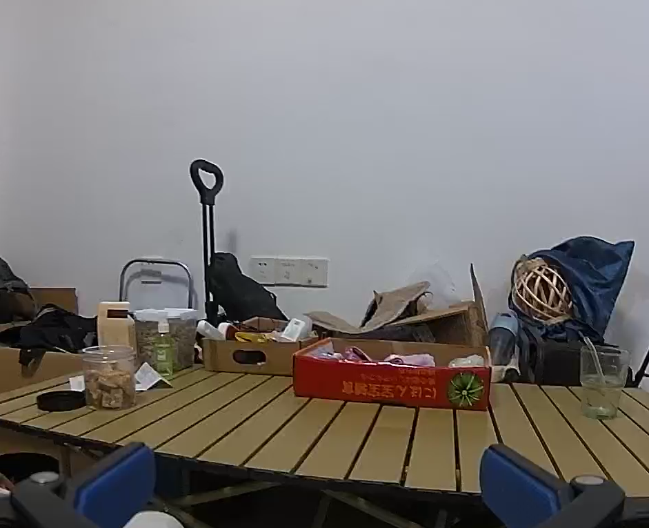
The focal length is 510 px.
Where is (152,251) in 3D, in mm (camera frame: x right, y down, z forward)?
(-607, -53, 1757)

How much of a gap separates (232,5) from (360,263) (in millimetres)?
1068

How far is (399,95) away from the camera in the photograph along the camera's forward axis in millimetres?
1595

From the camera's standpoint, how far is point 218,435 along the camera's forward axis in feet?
2.071

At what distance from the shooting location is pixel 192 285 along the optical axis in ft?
5.605

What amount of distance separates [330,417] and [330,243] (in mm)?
952

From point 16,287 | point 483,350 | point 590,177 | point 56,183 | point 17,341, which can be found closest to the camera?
point 483,350

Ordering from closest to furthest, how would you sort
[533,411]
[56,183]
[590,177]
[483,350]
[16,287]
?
[533,411], [483,350], [590,177], [16,287], [56,183]

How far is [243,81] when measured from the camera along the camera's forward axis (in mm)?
1703

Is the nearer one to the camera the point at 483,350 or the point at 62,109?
the point at 483,350

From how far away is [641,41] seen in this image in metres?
1.420

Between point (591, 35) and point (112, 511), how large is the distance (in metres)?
1.869

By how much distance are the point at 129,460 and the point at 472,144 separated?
158.0 centimetres

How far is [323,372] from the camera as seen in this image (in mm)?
830

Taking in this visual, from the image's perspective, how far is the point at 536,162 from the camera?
4.916ft

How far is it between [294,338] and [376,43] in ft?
3.606

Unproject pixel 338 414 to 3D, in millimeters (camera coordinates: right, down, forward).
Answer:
(21, 226, 753)

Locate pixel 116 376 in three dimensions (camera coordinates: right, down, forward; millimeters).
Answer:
(-321, 167, 732)

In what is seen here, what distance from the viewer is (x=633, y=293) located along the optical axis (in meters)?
1.419

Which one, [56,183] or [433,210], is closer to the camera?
[433,210]

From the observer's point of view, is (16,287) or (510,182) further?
(16,287)

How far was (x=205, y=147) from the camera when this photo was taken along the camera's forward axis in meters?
1.727

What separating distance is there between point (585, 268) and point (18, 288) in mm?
1908
